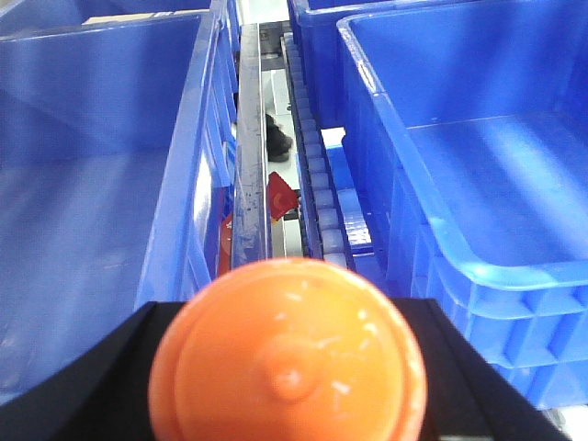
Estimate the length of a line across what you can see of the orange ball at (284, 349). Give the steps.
True size ≈ 4.7 cm
Edges: (158, 349), (418, 349)
Size in pixels = 418 - 158 = 260 px
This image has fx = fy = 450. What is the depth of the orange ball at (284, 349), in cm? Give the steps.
Depth = focal length × true size / size in pixels = 450 × 4.7 / 260 = 8.1 cm
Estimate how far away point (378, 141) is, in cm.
39.8
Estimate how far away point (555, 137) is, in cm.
59.3
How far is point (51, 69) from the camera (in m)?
0.556
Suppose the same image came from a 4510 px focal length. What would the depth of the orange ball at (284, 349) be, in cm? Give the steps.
Depth = focal length × true size / size in pixels = 4510 × 4.7 / 260 = 81.5 cm
